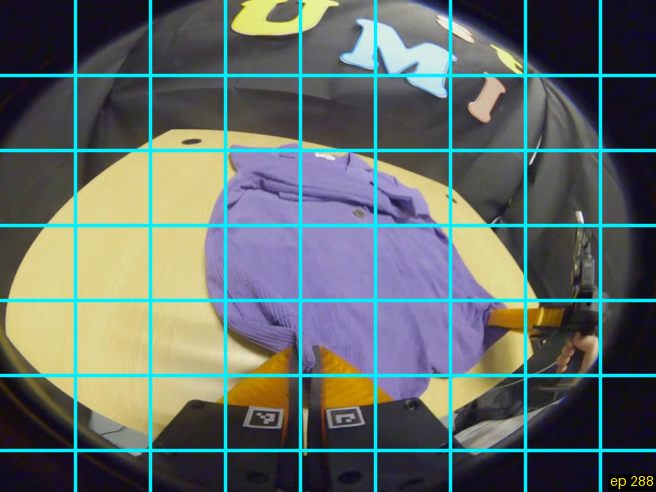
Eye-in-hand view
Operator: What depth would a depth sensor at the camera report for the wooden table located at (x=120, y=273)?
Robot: Looks like 167 mm.
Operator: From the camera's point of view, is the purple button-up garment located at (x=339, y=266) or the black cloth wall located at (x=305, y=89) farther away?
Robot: The black cloth wall sits farther back.
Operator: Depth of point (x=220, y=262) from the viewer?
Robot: Maybe 219 mm.
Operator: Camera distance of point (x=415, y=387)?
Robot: Estimated at 176 mm.
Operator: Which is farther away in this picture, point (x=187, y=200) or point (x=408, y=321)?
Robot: Point (x=187, y=200) is further away.
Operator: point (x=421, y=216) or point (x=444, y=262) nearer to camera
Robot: Point (x=444, y=262) sits closer.
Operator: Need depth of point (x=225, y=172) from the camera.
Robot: It's roughly 382 mm from the lens.
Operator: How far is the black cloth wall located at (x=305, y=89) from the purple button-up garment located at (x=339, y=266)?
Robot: Just about 634 mm.
